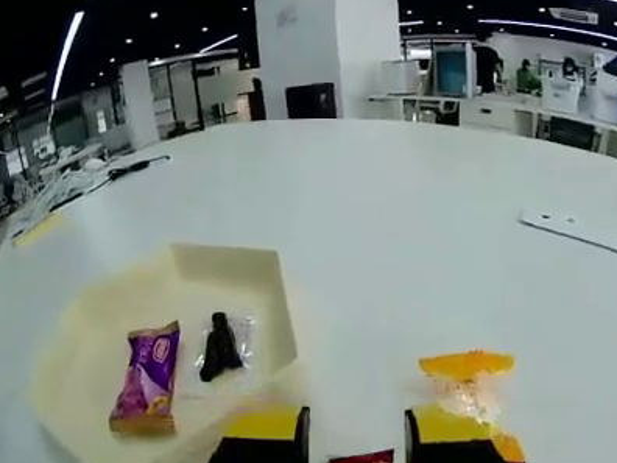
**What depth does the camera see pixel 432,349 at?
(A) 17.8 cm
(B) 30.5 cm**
(A)

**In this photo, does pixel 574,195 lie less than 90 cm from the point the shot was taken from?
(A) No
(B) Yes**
(B)

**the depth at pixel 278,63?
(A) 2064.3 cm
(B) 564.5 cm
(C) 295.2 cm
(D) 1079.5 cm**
(C)

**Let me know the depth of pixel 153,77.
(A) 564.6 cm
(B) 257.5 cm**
(A)

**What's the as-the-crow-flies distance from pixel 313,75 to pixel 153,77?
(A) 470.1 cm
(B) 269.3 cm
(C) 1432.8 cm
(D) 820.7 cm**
(A)

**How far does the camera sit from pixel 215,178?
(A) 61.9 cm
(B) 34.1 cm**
(A)

